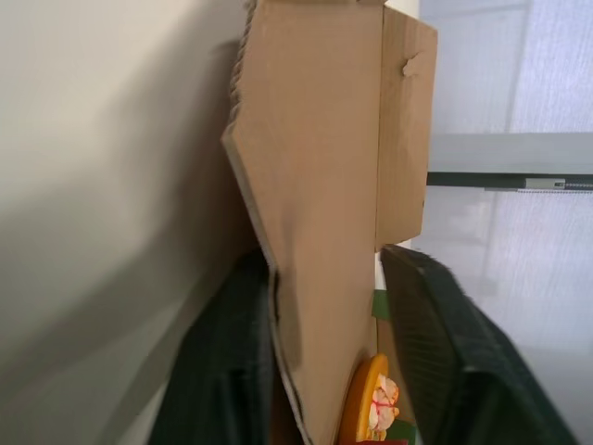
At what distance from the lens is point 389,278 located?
3.64 inches

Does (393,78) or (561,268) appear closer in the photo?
(393,78)

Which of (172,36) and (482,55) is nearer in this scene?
(172,36)

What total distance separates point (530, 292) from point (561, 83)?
1.699 ft

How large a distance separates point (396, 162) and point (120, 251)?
0.933 ft

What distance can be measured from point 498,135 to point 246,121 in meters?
0.966

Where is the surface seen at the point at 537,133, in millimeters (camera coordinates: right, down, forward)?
(565, -213, 848)

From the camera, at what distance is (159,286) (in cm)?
8.2

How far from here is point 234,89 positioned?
6.3 cm

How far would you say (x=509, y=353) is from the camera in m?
0.064

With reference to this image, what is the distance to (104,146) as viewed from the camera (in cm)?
7.0

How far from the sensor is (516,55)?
0.808 m

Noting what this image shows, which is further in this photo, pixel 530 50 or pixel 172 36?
pixel 530 50

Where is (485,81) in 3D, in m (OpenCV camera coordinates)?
(0.439, -0.332, 0.840)

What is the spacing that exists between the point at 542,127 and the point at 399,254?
0.960 meters

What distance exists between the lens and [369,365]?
0.985ft

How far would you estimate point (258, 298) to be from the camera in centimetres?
7.0
